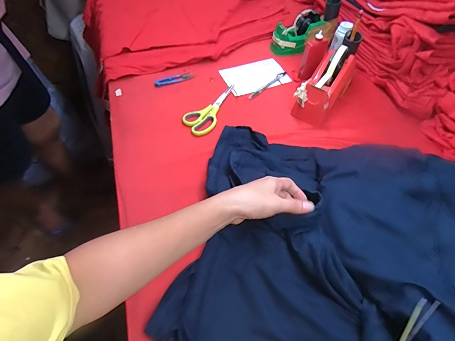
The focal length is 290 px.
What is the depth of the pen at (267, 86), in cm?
74.0
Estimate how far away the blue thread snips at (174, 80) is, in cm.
73.4
